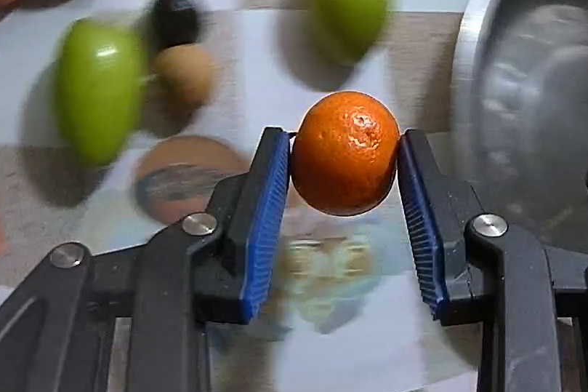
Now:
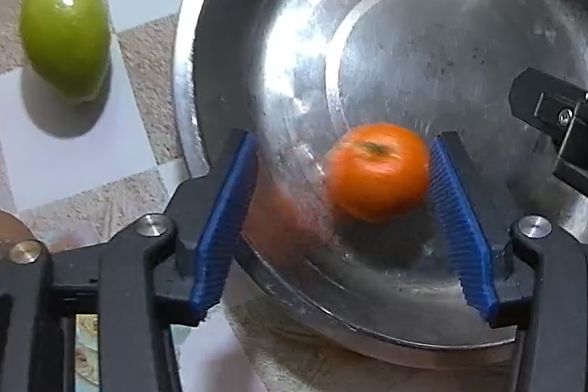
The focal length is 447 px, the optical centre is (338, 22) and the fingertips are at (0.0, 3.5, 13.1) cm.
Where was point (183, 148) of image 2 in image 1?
[456, 134]
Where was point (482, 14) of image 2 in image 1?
out of view
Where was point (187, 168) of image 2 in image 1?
[460, 149]
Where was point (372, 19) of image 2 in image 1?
[560, 67]
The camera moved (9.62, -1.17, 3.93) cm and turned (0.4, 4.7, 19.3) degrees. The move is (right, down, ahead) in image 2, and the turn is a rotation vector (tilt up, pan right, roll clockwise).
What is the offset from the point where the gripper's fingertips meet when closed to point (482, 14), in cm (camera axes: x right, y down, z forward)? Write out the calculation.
In image 1: out of view, so can't triangulate
Depth ≈ 22.4 cm
Right of the camera ≈ 7.5 cm
Down from the camera ≈ -0.4 cm
From the fingertips = (right, down, depth) - fingertips = (7.5, -0.4, 22.4) - (0.0, 3.5, 13.1) = (7.5, -3.9, 9.3) cm
Would closing now pinch that exact spot? no
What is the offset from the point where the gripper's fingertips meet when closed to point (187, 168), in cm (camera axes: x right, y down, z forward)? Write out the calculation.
In image 1: (460, 149)
Lens distortion: too large to triangulate
Depth ≈ 13.1 cm
Right of the camera ≈ -4.8 cm
Down from the camera ≈ 4.6 cm
From the fingertips = (right, down, depth) - fingertips = (-4.8, 4.6, 13.1) - (0.0, 3.5, 13.1) = (-4.8, 1.1, 0.0) cm
Would closing now pinch that exact spot? maybe
